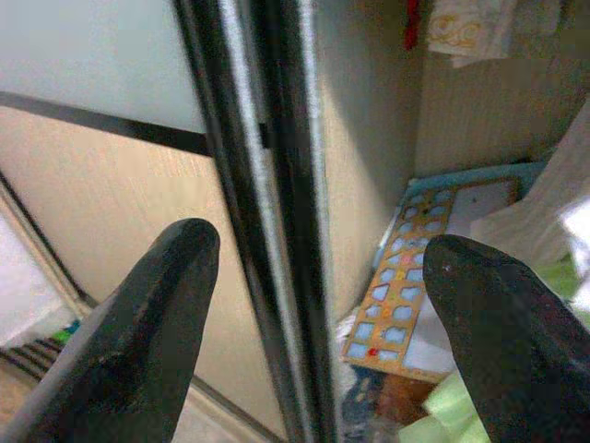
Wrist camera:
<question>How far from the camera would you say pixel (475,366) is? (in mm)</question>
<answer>79 mm.</answer>
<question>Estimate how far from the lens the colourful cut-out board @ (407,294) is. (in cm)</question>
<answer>59.1 cm.</answer>
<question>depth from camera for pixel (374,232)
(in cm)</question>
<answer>65.1 cm.</answer>
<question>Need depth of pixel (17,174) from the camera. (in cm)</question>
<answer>81.5 cm.</answer>
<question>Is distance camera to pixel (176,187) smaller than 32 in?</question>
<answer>Yep.</answer>
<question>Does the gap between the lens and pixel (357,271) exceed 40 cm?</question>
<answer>Yep.</answer>
